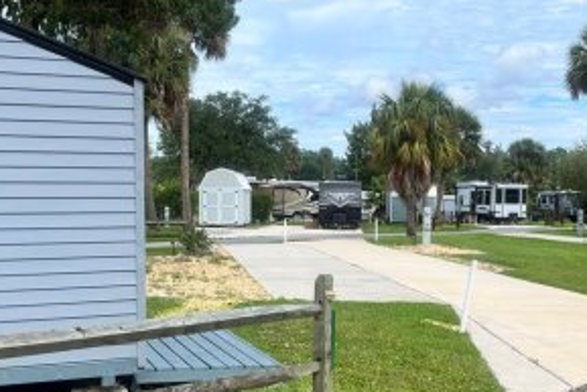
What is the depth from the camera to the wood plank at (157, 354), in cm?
671.3
